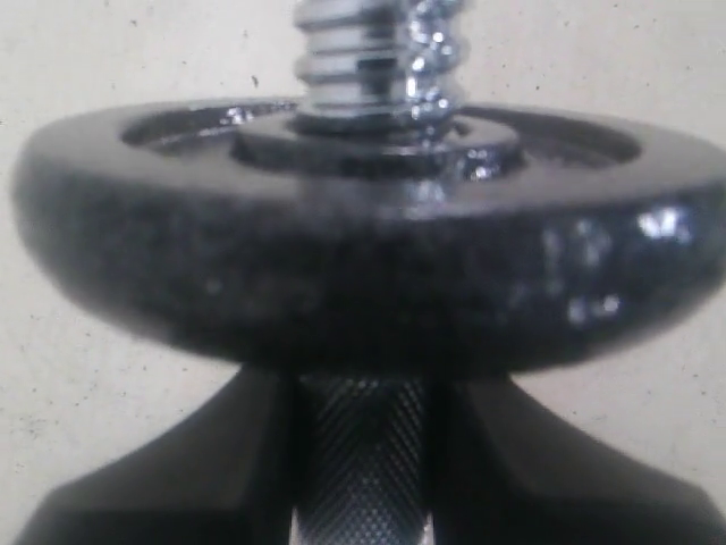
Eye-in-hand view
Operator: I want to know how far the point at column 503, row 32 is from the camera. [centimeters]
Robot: ~21.7 cm
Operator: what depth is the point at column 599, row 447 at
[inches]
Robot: ~2.9 in
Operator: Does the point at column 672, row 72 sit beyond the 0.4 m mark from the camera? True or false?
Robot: False
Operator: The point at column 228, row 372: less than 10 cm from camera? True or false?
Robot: False
